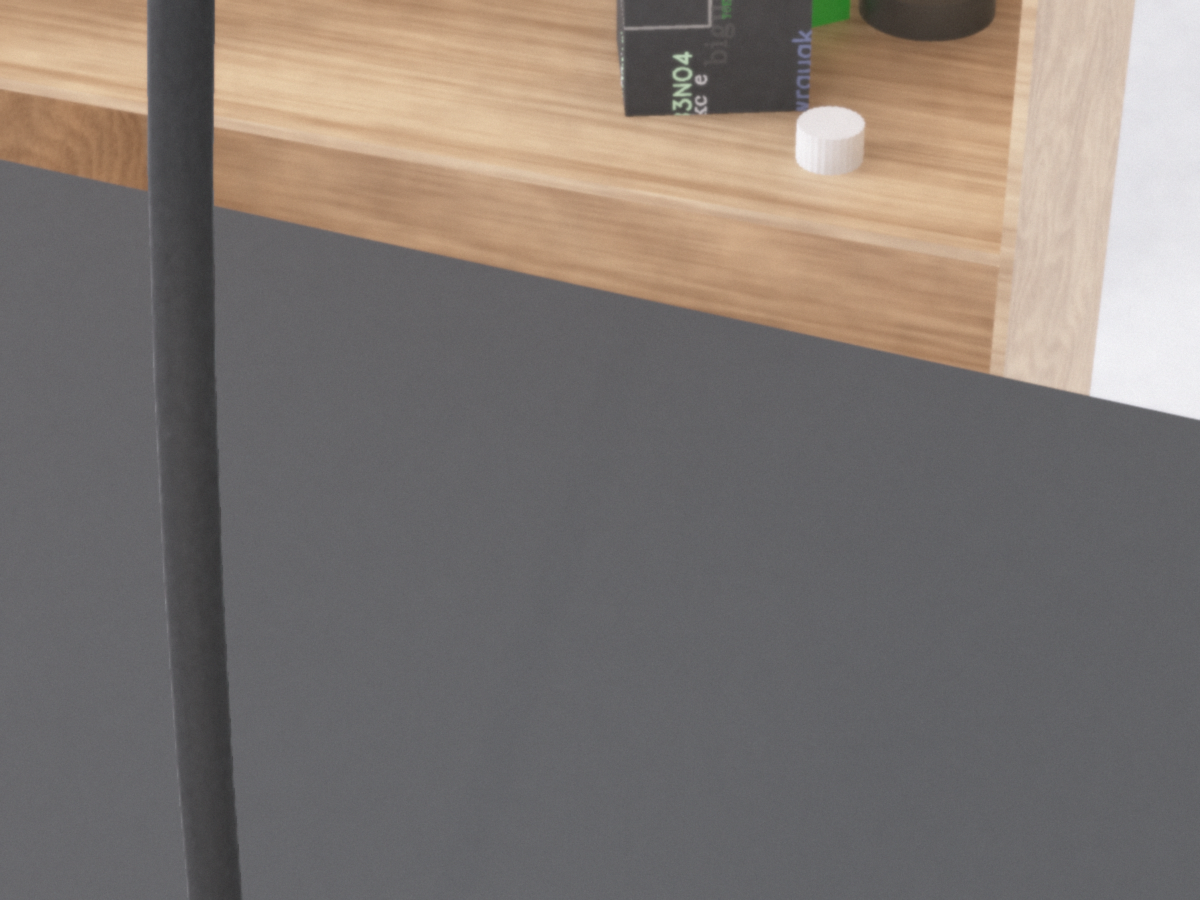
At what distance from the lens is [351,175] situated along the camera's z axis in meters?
1.593

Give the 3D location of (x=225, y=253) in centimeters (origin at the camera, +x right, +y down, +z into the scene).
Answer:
(-12.0, -6.3, 89.2)

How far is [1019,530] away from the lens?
77.1 cm

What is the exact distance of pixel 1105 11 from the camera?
127.3 cm

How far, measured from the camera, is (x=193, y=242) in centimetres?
37.2

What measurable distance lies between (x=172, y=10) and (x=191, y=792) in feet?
0.435

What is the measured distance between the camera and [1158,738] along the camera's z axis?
2.302 ft

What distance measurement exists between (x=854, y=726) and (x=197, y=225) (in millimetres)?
370

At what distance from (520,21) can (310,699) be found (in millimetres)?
674

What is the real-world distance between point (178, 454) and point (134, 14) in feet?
3.247

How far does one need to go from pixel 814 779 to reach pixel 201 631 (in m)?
0.308

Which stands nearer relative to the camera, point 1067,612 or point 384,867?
point 384,867

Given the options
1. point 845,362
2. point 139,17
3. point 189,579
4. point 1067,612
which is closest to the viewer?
point 189,579

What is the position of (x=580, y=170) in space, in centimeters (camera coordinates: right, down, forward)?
(-0.9, -12.3, 122.0)

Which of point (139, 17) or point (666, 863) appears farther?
point (139, 17)

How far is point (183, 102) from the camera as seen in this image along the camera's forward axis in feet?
1.180

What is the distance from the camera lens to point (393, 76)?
1.291 metres

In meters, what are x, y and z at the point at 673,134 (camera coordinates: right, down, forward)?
(0.033, -0.141, 1.245)

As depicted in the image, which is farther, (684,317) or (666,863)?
(684,317)

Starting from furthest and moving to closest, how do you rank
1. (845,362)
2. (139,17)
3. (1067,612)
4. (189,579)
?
(139,17)
(845,362)
(1067,612)
(189,579)

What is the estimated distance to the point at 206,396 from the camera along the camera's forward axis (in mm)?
387

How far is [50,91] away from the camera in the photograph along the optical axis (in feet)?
4.226

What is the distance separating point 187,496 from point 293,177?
1.230 meters
